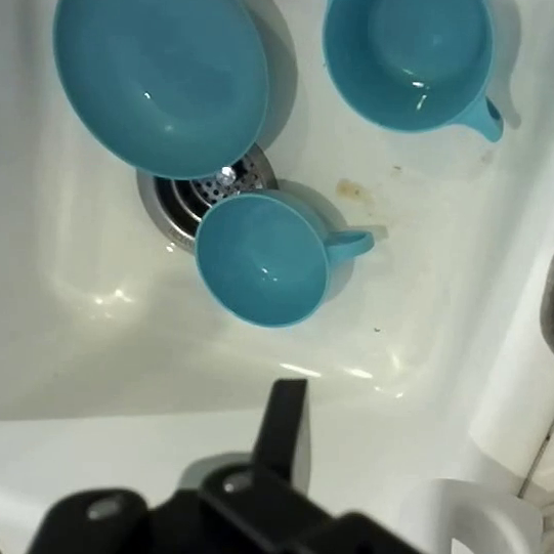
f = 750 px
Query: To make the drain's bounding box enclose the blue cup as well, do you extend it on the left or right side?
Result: Right
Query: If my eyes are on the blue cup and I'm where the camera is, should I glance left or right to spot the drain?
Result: Left
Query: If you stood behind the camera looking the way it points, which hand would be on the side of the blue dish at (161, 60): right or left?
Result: Left
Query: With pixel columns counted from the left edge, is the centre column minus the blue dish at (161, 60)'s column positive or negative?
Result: Positive
